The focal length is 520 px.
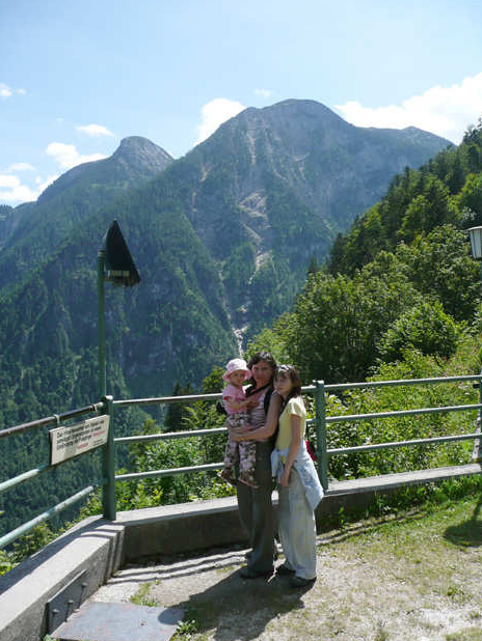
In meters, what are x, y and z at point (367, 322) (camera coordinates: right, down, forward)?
(6.93, 0.09, 28.46)

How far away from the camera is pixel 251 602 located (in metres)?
3.86

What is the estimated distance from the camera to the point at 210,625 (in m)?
3.59

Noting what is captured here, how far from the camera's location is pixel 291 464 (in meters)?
4.01

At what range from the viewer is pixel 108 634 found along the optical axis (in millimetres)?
3530

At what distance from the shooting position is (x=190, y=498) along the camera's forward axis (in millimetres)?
7538

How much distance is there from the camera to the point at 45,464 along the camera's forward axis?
13.2ft

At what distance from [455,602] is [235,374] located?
88.7 inches

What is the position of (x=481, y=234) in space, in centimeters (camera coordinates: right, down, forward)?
(330, -118, 710)

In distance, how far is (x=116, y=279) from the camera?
194 inches

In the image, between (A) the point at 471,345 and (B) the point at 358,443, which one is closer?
(B) the point at 358,443

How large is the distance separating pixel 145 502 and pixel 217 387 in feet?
154

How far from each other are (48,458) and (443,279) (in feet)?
102

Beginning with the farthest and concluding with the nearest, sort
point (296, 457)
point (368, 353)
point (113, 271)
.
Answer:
point (368, 353), point (113, 271), point (296, 457)

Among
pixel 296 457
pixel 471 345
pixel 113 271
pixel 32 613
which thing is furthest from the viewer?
pixel 471 345

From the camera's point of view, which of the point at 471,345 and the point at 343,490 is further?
the point at 471,345

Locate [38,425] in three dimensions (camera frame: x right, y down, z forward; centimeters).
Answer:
(-153, 80, 394)

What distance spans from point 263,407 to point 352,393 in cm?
772

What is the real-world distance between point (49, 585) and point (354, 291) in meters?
27.6

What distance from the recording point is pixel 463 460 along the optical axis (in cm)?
668

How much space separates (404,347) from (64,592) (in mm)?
15165

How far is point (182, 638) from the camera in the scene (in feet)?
11.3
